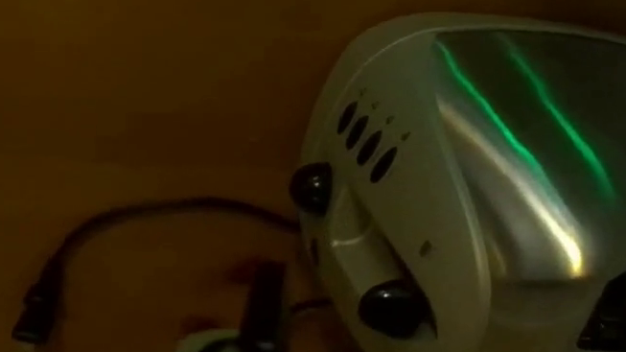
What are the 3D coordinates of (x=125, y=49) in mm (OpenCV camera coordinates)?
(-92, -62, 350)

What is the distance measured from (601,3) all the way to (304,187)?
199 mm

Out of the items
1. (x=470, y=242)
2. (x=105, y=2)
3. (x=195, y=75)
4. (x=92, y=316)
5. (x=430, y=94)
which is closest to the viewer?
(x=470, y=242)

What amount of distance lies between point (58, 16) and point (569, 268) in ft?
0.828

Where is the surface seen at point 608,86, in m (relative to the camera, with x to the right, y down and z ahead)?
(0.129, -0.039, 0.307)

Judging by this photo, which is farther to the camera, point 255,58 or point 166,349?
point 166,349

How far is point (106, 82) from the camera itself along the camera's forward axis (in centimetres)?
35.7

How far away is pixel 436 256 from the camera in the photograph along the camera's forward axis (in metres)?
0.245

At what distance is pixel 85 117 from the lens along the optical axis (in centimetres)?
36.4

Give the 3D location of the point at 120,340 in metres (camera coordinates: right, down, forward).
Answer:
(-0.122, 0.105, 0.445)

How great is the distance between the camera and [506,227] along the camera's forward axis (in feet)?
0.786

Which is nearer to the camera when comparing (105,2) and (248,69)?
(105,2)

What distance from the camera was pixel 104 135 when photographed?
0.371 metres

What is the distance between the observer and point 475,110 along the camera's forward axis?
0.910ft

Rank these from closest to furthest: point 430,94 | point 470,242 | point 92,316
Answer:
1. point 470,242
2. point 430,94
3. point 92,316

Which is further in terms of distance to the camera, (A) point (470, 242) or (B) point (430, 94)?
(B) point (430, 94)

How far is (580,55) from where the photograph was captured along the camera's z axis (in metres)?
0.329

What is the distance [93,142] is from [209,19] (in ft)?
0.296

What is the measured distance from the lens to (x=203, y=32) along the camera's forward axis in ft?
1.156

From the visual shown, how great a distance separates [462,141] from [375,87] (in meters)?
0.057

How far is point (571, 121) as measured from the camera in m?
0.281

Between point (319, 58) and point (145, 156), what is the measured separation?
107 millimetres

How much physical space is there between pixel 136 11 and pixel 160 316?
0.638 feet
